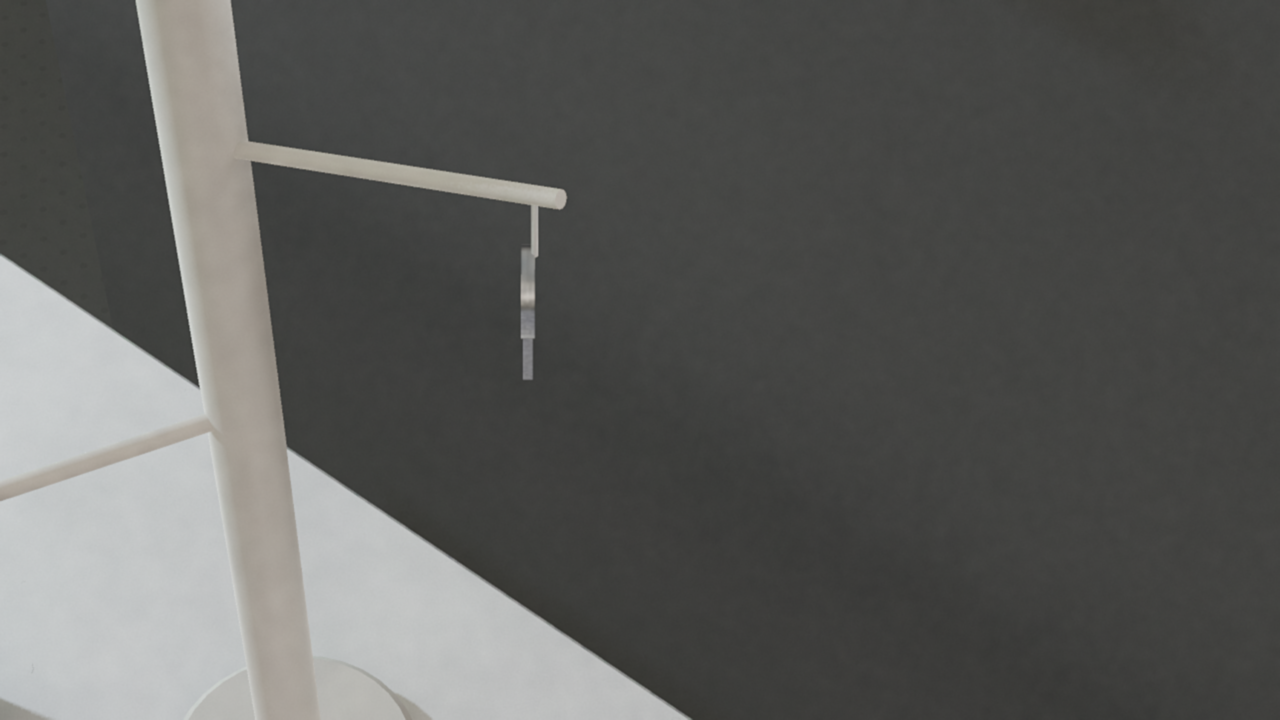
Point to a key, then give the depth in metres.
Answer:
(527, 308), 0.725 metres

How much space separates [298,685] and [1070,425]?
31.5cm

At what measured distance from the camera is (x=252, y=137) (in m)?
1.275

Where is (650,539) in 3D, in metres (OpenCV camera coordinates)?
(0.005, 0.089, 1.287)

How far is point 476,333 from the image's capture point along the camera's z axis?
1.262 m

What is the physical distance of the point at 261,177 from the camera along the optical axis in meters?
1.296

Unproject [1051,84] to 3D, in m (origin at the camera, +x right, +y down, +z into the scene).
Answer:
(0.141, -0.095, 0.896)

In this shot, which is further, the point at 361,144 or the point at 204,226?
the point at 361,144

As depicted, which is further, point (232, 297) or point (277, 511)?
point (277, 511)

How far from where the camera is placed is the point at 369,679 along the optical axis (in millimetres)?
1100

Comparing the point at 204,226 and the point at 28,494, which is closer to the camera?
the point at 204,226

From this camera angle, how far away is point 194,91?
73.8cm

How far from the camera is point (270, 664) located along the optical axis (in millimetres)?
989

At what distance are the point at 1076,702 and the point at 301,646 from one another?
0.355 metres

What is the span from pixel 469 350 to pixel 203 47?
0.559m

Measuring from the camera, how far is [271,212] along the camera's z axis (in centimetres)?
131.3

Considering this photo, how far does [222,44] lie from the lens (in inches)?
28.78

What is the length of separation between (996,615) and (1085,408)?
16.4 centimetres
